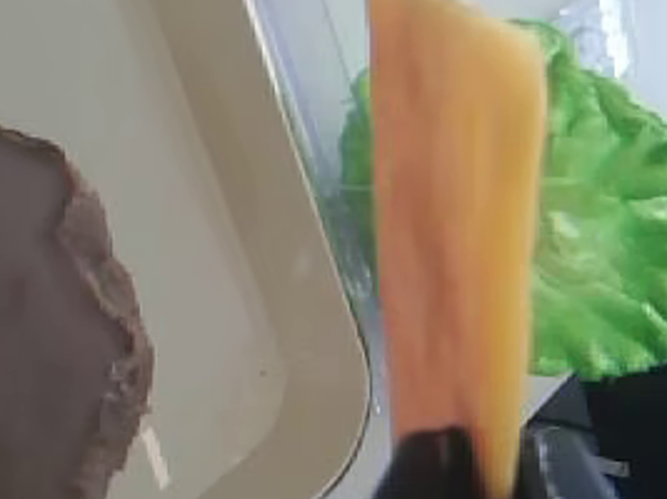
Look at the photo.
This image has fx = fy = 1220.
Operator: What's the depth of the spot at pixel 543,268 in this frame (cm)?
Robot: about 35.4 centimeters
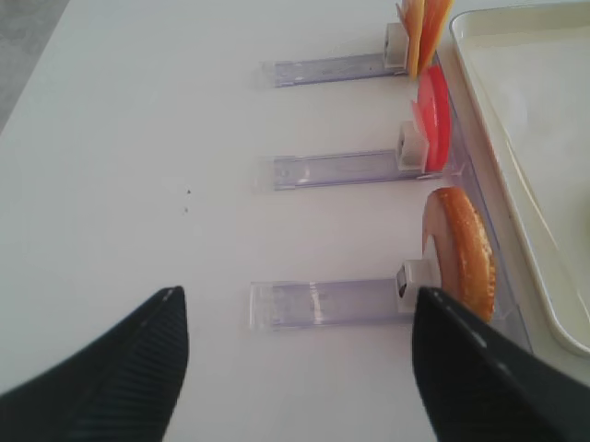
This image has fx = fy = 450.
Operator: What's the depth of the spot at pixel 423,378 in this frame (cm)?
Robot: about 11.3 centimeters
